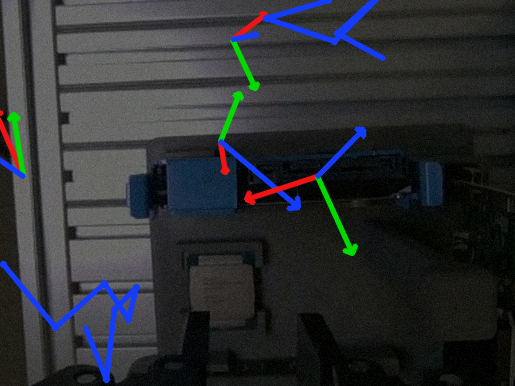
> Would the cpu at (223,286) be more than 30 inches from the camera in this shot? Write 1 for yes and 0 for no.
0
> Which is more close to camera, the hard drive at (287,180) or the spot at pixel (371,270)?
hard drive at (287,180)
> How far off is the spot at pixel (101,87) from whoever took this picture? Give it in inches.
13
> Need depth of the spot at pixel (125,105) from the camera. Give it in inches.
13
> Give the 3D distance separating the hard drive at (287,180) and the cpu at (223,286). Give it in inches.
6
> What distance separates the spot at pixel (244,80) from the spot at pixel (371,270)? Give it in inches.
6
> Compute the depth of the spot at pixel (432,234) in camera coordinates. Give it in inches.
13
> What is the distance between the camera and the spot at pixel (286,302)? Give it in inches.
14
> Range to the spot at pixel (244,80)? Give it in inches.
13
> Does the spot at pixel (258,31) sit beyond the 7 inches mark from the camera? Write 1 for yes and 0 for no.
1
